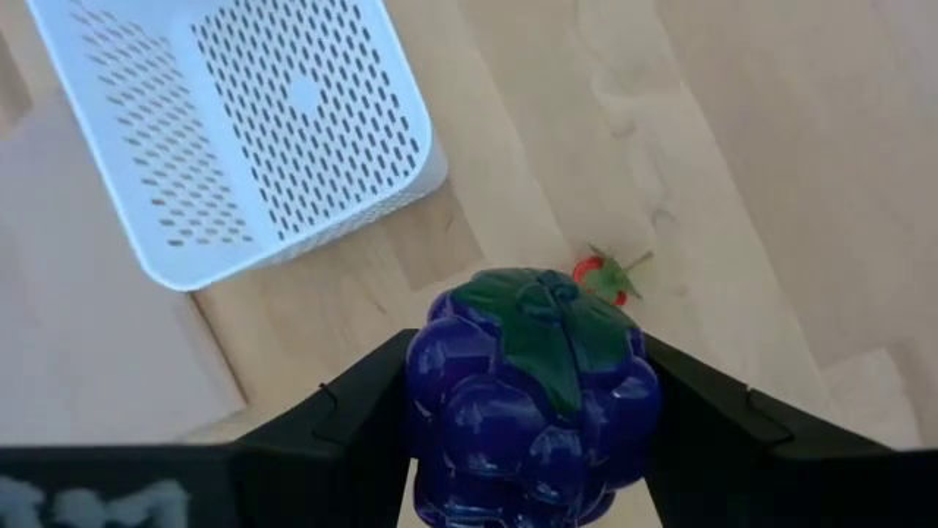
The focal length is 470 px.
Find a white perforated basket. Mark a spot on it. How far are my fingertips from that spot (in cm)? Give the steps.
Where the fingertips would meet: pixel (518, 348), depth ≈ 10.9 cm
White perforated basket: pixel (249, 107), depth ≈ 29.9 cm
Forward = object depth − fingertip depth = 29.9 − 10.9 = 19.0 cm
Right of the fingertips ≈ -15.2 cm
Down from the fingertips ≈ -12.0 cm
Total distance = √(forward² + right² + down²) = √(19.0² + (-15.2)² + (-12.0)²) = 27.1 cm
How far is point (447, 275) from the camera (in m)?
0.288
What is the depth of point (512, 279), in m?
0.103
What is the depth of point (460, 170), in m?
0.285
